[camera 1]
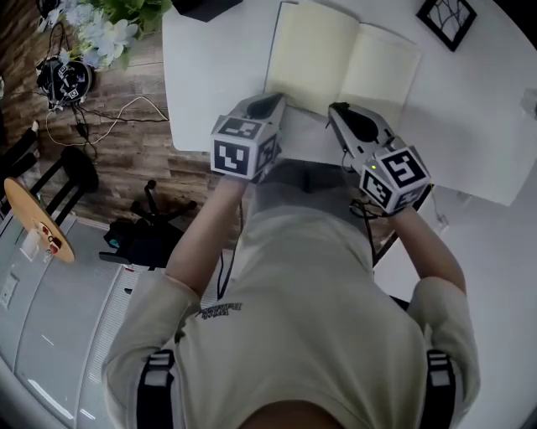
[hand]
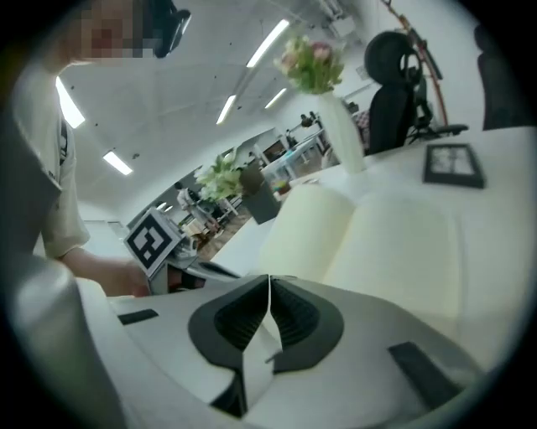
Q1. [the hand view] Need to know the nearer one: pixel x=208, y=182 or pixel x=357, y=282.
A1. pixel x=357, y=282

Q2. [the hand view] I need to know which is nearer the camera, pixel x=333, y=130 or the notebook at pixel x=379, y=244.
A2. the notebook at pixel x=379, y=244

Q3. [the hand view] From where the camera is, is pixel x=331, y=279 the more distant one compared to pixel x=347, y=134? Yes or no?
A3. no

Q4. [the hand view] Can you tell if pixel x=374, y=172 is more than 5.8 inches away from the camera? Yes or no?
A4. yes

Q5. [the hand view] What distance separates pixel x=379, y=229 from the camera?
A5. 5.5 inches

